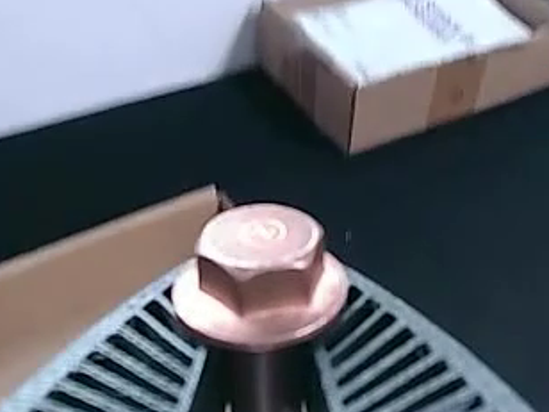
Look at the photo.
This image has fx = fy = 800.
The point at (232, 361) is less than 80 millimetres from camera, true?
No.
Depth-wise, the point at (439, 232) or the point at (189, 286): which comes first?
Going with the point at (189, 286).
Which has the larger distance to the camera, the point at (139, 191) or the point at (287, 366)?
The point at (139, 191) is the more distant one.
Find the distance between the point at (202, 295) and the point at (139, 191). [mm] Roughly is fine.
They're about 476 millimetres apart.
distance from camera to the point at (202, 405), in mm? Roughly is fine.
Looks like 105 millimetres.
